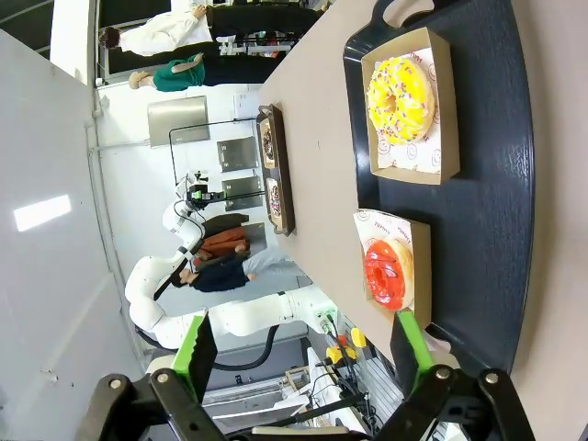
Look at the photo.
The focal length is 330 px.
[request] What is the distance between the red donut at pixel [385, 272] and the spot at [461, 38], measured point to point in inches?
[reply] I'd say 11.1 inches.
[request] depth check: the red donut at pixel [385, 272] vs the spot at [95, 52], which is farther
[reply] The spot at [95, 52] is the more distant one.
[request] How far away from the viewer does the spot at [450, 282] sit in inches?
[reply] Roughly 13.1 inches.
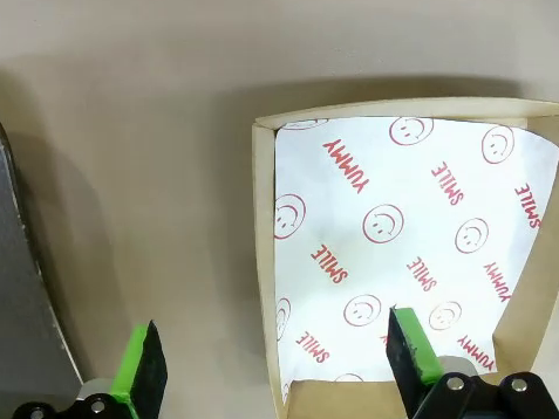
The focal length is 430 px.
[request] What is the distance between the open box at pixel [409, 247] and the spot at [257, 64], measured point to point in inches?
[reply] I'd say 3.9 inches.
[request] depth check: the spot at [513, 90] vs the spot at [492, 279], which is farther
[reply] The spot at [492, 279] is the more distant one.
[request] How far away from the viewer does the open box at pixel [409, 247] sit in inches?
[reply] Roughly 7.0 inches.
